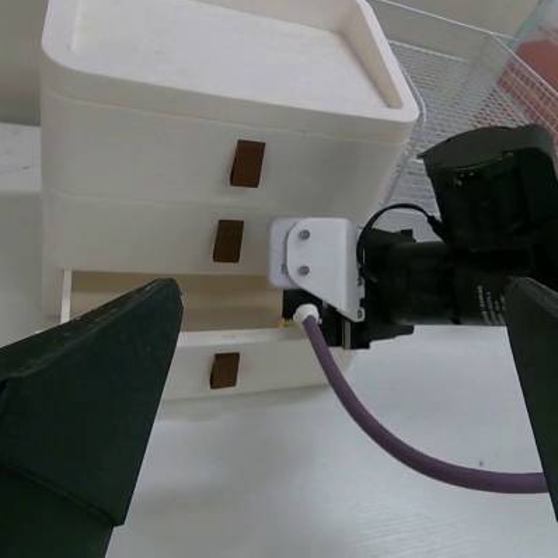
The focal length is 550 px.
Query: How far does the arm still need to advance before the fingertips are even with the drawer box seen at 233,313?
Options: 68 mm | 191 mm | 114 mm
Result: 191 mm
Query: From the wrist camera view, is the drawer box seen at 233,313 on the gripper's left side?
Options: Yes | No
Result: Yes
